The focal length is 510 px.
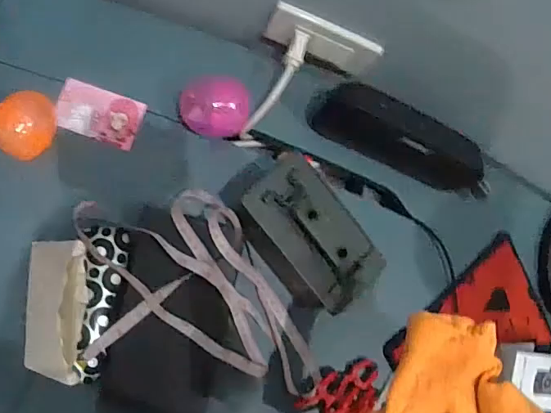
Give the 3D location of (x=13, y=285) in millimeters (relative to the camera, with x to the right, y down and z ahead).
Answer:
(-259, 80, 450)

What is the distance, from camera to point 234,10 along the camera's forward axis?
54.4cm

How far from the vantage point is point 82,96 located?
0.50m

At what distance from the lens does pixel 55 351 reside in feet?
1.28

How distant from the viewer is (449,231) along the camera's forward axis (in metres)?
0.63

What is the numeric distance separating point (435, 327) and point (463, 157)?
11.48 inches

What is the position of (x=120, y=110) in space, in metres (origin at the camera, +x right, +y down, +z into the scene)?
(-0.160, -0.103, 0.509)

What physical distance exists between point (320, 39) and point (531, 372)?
43.2cm

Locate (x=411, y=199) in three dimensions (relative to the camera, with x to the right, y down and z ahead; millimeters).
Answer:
(168, -10, 604)

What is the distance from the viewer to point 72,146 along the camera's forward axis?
48.8 cm

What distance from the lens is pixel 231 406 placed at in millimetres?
491

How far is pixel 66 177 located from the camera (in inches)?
19.05

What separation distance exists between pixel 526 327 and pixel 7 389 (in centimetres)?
64.2

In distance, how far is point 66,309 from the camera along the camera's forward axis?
0.40 meters

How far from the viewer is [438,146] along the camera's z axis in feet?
1.80
